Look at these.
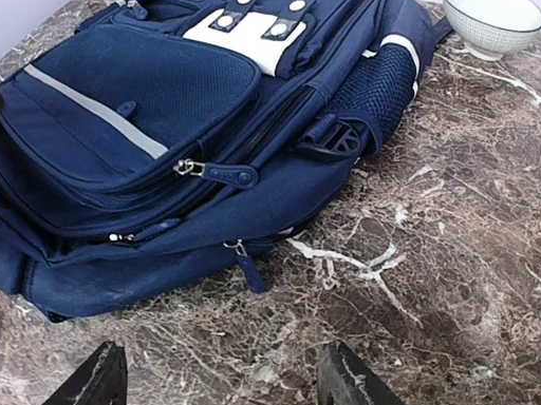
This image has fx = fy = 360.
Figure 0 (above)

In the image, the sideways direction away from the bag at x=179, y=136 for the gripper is right.
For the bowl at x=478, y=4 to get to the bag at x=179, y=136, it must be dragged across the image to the left.
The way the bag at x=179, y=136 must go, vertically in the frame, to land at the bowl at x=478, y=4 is up.
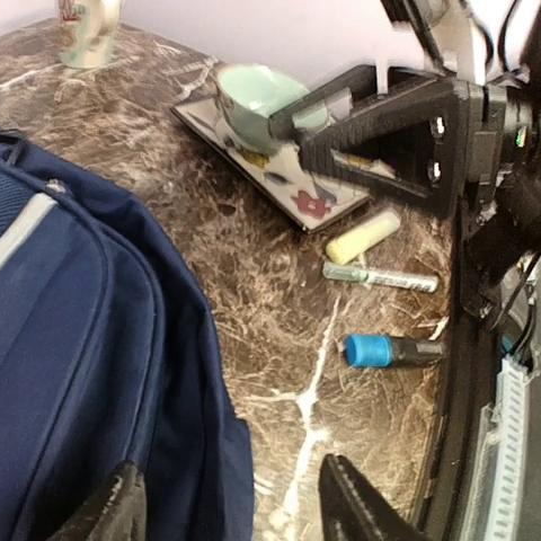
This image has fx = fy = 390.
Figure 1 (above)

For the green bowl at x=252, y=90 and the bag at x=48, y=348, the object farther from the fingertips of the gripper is the green bowl.
